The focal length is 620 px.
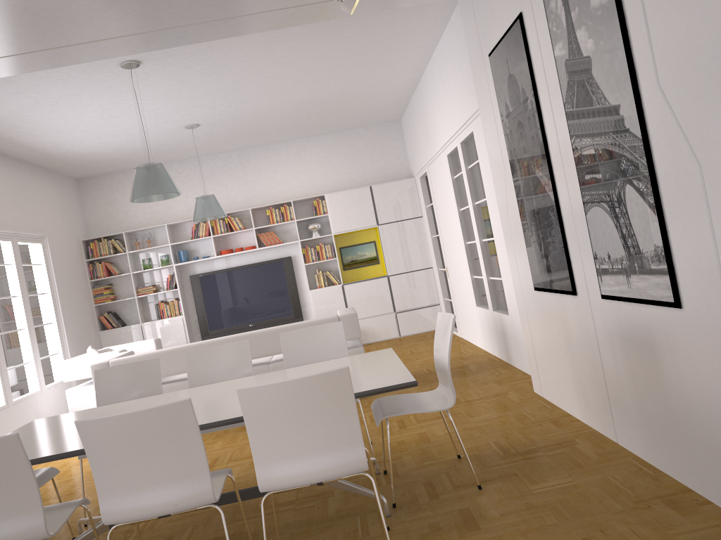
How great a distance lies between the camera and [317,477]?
2.62 meters

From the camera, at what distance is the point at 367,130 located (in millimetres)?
10366

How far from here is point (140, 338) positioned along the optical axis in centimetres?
977

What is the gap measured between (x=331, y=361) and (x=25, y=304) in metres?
5.26

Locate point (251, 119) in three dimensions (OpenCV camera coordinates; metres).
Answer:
(-1.49, -1.87, 8.50)

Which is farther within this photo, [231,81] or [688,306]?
[231,81]

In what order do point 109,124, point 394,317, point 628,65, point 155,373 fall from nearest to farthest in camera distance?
point 628,65, point 155,373, point 109,124, point 394,317

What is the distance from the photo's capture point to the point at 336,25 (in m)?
5.73

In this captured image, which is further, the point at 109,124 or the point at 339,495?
the point at 109,124

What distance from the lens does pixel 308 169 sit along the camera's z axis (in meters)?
10.3

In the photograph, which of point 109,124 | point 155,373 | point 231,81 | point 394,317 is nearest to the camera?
point 155,373

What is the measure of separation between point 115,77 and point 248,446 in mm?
3665

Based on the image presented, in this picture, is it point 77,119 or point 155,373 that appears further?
point 77,119

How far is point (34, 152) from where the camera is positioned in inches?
316

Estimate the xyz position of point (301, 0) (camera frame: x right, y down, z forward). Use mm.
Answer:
(-436, -1908, 4635)

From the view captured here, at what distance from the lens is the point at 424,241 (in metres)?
10.00

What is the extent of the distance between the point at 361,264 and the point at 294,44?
4805 mm

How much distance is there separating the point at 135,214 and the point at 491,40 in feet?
24.1

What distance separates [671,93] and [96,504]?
438cm

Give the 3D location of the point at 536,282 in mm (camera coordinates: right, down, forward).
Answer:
(1270, 183, 4496)

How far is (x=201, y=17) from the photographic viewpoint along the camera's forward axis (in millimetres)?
4602

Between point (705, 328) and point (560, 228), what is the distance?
1409mm

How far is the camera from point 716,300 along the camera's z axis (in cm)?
244
